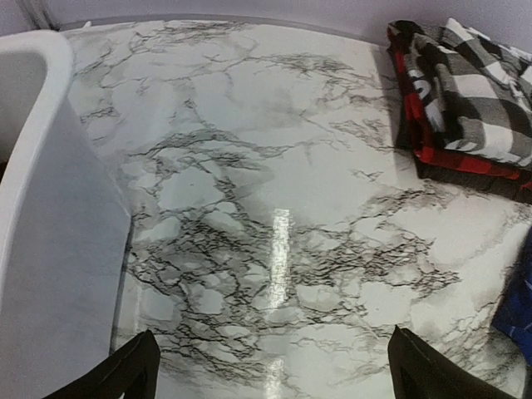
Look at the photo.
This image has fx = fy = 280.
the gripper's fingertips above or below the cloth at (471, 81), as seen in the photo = below
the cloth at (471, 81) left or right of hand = right
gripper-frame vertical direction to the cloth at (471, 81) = up
